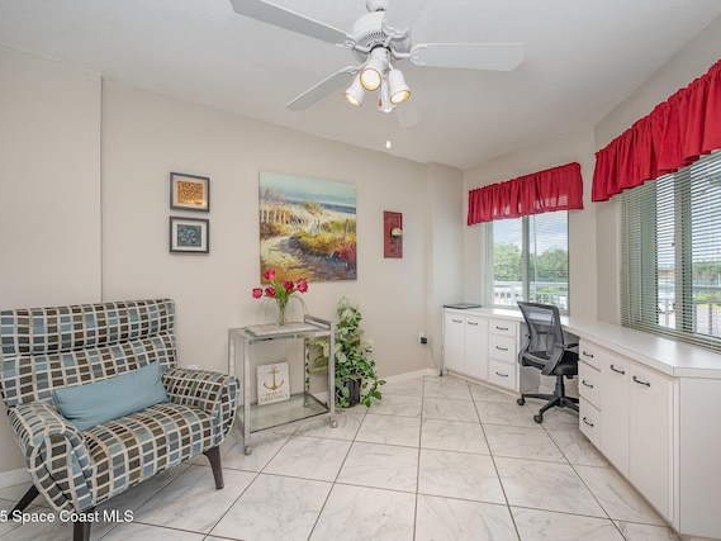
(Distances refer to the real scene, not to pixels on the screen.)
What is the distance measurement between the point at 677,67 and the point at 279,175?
281 centimetres

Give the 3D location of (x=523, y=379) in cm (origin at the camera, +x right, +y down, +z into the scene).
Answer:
(156, 104, 305)

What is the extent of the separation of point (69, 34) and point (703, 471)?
12.5 feet

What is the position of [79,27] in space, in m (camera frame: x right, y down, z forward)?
(-1.49, -1.29, 1.74)

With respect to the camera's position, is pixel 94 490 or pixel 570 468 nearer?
pixel 94 490

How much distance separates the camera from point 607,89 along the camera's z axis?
2279 millimetres

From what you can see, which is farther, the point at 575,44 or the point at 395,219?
the point at 395,219

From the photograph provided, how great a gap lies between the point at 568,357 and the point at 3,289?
386cm

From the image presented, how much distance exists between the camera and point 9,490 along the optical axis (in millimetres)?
1862

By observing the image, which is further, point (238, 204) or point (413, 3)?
point (238, 204)

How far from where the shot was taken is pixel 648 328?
91.6 inches

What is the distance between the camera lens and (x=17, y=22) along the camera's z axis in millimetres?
1714

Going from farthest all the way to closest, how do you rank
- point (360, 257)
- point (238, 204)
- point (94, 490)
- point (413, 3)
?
point (360, 257) > point (238, 204) > point (94, 490) > point (413, 3)

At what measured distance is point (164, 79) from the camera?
221cm

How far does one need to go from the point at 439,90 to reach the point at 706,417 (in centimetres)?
232

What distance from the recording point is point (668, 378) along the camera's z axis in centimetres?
148

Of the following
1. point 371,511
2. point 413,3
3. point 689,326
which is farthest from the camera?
point 689,326

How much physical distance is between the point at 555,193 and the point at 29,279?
4.07 m

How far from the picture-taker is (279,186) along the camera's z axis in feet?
9.36

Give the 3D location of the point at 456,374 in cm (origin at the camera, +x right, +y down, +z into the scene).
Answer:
(111, 119, 370)

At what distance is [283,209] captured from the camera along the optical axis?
9.42 ft

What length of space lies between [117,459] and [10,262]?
1.36 meters

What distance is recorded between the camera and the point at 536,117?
2.68 m
